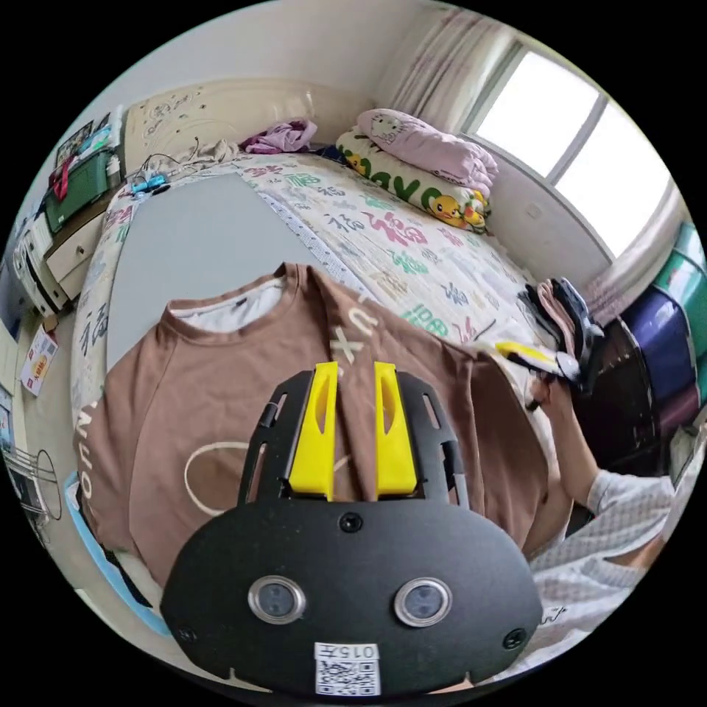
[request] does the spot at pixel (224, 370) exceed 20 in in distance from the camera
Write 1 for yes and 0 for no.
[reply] 0
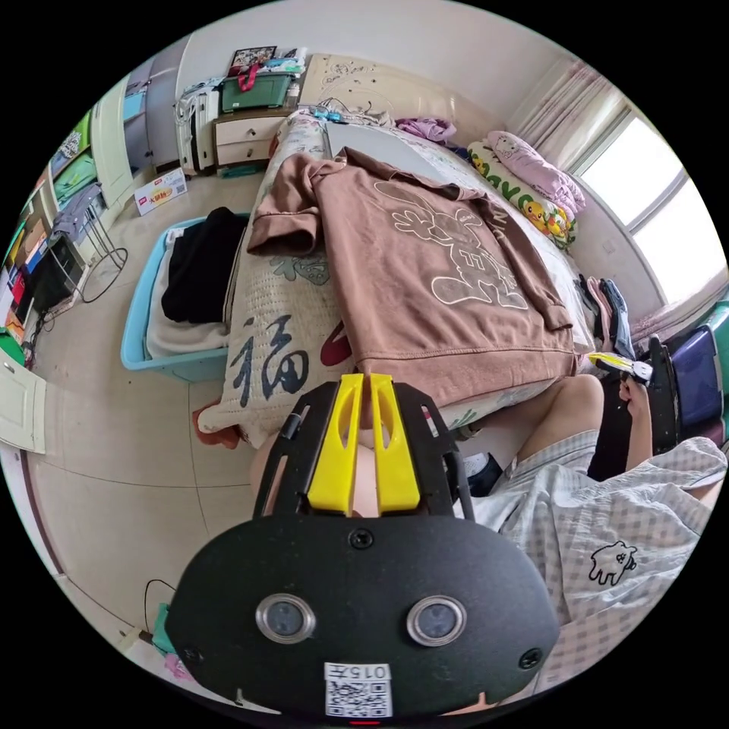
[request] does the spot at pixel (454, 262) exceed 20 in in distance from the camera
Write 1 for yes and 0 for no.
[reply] 0
